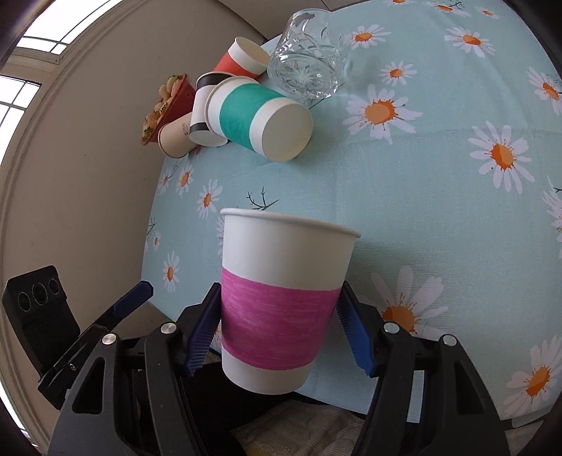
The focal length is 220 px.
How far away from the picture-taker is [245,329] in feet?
0.287

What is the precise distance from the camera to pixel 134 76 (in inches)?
20.70

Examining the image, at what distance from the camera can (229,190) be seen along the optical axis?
24.0 cm

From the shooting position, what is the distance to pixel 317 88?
0.544 ft

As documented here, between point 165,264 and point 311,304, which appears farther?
point 165,264

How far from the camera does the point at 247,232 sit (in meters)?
0.084

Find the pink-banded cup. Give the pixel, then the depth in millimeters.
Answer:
[281,298], 83 millimeters

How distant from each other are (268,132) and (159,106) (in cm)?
41.1

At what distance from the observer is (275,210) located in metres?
0.190

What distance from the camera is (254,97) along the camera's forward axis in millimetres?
151

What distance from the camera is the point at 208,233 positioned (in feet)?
0.824

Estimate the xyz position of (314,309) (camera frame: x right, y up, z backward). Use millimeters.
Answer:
(16, -33, -88)

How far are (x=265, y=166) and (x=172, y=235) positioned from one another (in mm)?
206

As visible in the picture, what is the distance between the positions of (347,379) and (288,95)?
10.77 inches

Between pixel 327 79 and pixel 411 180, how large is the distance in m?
0.113

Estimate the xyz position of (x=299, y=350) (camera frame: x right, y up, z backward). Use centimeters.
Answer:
(1.0, -5.4, -8.9)

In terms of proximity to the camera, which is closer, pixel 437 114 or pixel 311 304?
pixel 311 304

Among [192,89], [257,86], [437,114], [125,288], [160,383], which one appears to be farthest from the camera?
[125,288]
